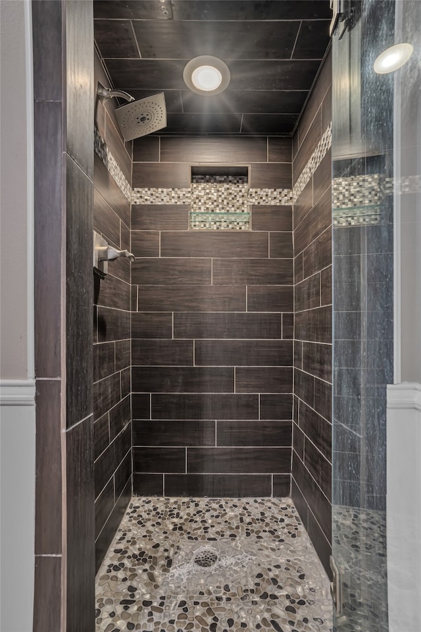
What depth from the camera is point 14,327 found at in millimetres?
692

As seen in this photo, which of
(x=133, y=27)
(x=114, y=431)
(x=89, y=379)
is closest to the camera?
(x=89, y=379)

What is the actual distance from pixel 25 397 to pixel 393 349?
74 cm

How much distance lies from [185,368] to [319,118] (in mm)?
1599

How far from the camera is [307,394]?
187 centimetres

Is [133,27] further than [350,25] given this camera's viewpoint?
Yes

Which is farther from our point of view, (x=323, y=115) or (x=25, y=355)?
(x=323, y=115)

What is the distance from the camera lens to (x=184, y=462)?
216 cm

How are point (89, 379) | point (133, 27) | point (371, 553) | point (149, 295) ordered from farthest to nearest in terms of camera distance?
point (149, 295) > point (133, 27) > point (89, 379) > point (371, 553)

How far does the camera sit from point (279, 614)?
1.28 m

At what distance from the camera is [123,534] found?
1758 mm

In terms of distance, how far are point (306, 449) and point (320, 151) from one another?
5.14 ft

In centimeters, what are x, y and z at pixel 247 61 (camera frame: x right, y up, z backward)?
(18, 124, -162)

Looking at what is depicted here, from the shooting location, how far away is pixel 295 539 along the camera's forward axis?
5.63 ft

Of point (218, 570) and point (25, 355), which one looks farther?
point (218, 570)

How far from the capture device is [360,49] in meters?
0.72

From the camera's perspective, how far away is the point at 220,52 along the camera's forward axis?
1.58 metres

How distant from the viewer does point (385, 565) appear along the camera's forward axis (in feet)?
2.06

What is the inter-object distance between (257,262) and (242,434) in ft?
3.70

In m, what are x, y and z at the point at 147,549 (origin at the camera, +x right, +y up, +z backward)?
(-0.31, -1.15, -1.64)

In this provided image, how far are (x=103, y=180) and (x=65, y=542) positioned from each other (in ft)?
4.92

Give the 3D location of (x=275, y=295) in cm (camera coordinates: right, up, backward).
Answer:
(43, 14, -220)

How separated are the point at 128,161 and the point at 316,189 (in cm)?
117
